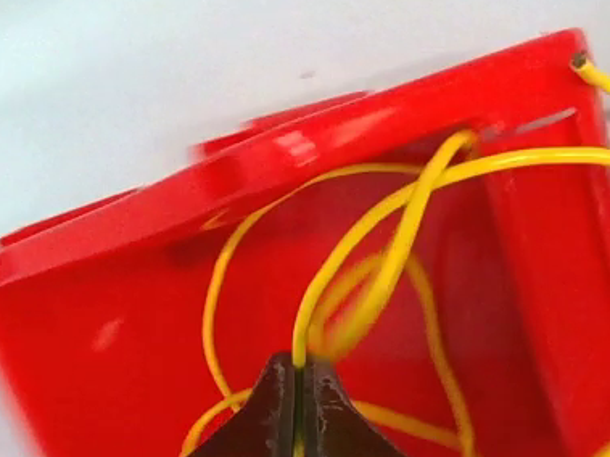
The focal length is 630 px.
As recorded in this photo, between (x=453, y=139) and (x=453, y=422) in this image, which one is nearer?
(x=453, y=139)

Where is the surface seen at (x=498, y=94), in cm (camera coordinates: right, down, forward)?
(3.5, -2.4, 11.6)

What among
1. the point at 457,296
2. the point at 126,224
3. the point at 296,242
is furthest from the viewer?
the point at 296,242

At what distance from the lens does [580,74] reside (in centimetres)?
11.6

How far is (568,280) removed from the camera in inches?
4.93

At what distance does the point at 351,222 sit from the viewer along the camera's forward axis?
19.2cm

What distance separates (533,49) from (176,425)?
0.176 meters

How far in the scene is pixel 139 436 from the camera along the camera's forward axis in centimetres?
21.6

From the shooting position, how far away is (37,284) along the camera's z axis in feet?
0.651

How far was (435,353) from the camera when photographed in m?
0.189

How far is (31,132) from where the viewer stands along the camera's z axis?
26.9 centimetres

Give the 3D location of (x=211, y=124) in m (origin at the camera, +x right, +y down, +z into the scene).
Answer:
(-0.031, -0.034, 0.216)

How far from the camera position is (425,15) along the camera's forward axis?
167 millimetres

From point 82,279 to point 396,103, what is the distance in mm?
136

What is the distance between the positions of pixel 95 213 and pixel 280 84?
0.259 feet

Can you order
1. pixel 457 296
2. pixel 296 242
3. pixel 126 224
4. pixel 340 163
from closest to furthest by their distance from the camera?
pixel 340 163
pixel 126 224
pixel 457 296
pixel 296 242

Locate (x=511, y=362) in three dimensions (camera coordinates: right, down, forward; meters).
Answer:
(0.059, 0.039, 0.177)

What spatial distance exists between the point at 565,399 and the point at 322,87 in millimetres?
110

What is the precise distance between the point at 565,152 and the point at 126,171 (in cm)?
17.4

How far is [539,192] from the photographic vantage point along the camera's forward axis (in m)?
0.122

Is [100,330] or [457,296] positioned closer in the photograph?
[457,296]

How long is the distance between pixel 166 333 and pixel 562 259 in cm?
14.6

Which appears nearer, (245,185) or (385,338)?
(245,185)
